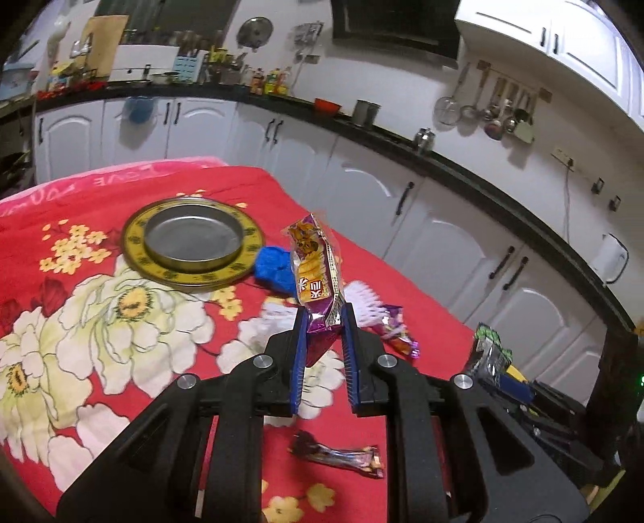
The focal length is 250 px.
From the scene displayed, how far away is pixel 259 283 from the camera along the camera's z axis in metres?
0.28

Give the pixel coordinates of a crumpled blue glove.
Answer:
(274, 268)

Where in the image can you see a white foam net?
(364,299)

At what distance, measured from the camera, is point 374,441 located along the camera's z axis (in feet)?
0.55

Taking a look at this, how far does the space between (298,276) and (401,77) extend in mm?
1534

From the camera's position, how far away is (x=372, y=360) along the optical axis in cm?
8.0

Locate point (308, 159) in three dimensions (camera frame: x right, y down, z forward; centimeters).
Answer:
(-6.1, -42.8, 103.4)

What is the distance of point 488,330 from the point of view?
17.6 centimetres

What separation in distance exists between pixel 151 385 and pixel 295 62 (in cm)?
217.9

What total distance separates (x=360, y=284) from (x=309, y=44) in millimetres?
2069

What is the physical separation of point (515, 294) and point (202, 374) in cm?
83.6

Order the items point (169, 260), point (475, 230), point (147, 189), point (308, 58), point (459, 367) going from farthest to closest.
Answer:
point (308, 58)
point (475, 230)
point (147, 189)
point (459, 367)
point (169, 260)

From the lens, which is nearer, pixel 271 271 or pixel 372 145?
pixel 271 271

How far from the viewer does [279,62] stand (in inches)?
64.24

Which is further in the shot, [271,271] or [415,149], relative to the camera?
[415,149]

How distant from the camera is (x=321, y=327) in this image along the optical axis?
0.365 feet

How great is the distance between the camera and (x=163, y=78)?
1.06m

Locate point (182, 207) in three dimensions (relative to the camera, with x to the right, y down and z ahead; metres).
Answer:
(-0.208, -0.073, 0.322)

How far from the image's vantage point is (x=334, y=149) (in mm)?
937

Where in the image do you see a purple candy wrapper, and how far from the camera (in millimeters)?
(396,332), 266 millimeters

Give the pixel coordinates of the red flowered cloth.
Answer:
[72,330]
